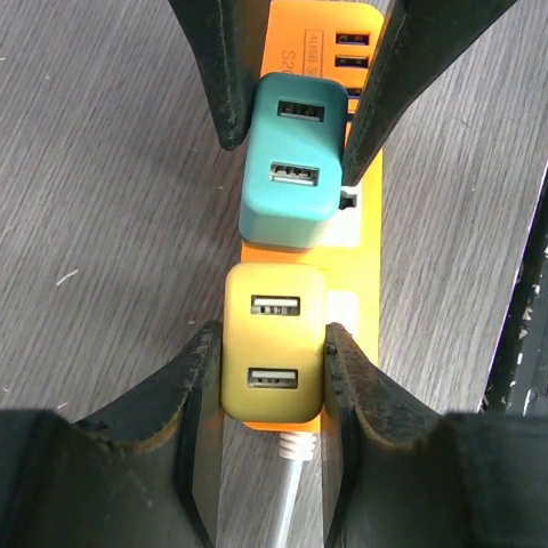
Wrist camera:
[request] Pulling a blind down over this picture from the top, which disappears first: the teal USB adapter or the plug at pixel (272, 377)?
[reply] The teal USB adapter.
[request] A scanner reads this picture one horizontal line at a time, beginning with the bottom line. Which of the plug or the teal USB adapter does it reach first?
[reply] The plug.
